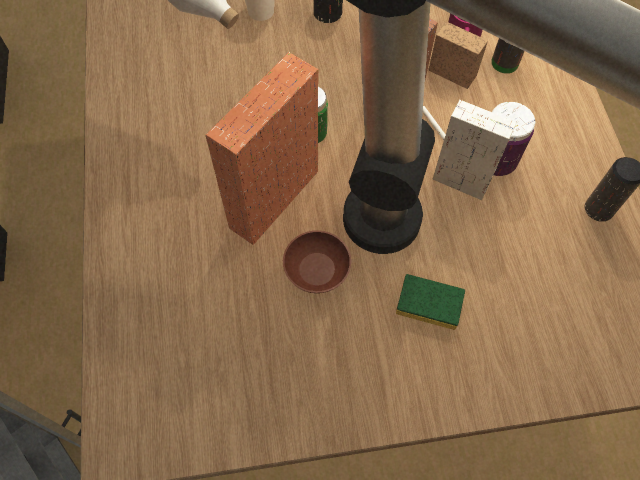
Tell me which of the sponge at x=430, y=301 and the box at x=457, y=55 sits nearer to the lens.
a. the sponge
b. the box
Answer: a. the sponge
Tell me which of the point at x=503, y=128 and the point at x=148, y=106 sits nearer to the lens.
a. the point at x=148, y=106
b. the point at x=503, y=128
Answer: b. the point at x=503, y=128
Tell me which of the point at x=397, y=1 and the point at x=242, y=71 sits nearer to the lens.
a. the point at x=242, y=71
b. the point at x=397, y=1
Answer: b. the point at x=397, y=1
Tell me which of the point at x=362, y=163 and the point at x=313, y=275 sits nearer to the lens.
a. the point at x=313, y=275
b. the point at x=362, y=163
Answer: b. the point at x=362, y=163
Where along the depth axis is the point at x=569, y=439, counting from the camera?
a. 184.4 cm
b. 105.6 cm
c. 321.9 cm
Answer: a. 184.4 cm
